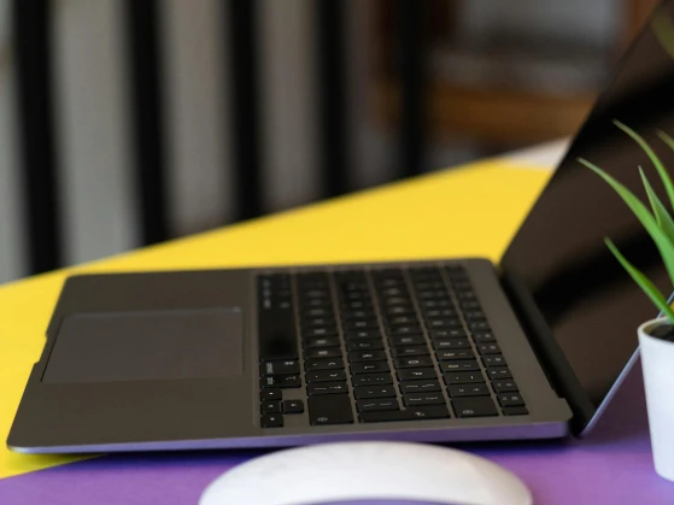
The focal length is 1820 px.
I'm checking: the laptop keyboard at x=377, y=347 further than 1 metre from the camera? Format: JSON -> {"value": false}
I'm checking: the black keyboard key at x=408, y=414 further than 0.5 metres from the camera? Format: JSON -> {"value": true}
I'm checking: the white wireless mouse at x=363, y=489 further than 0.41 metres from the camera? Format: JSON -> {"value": true}
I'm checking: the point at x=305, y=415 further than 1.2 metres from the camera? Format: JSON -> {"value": false}
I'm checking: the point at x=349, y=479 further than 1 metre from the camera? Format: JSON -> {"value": false}
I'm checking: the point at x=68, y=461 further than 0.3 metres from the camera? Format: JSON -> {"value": true}
